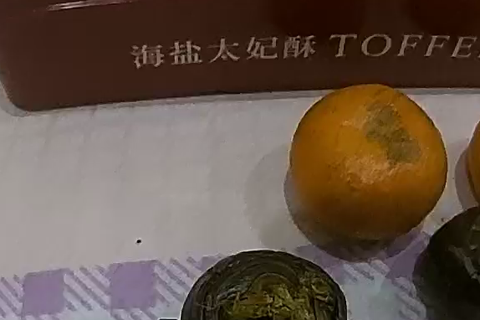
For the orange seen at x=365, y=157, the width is 1.6 in.
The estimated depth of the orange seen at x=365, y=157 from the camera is 4.8 in.
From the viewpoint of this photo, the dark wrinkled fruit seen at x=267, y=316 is 4.2 in away.
